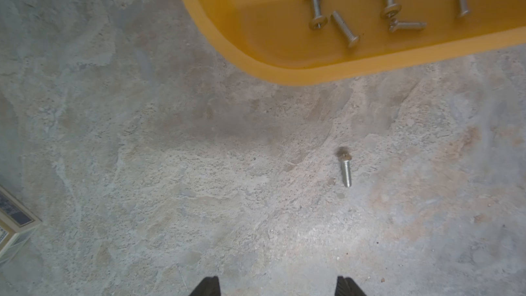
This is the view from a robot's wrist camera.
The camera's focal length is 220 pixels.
- How far should the end effector advance along its axis to be level with the screw near x=354, y=39? (in millimeters)
= 89
- Which way should I jog the tool to line it up with the screw near x=354, y=39, left or right?
= right
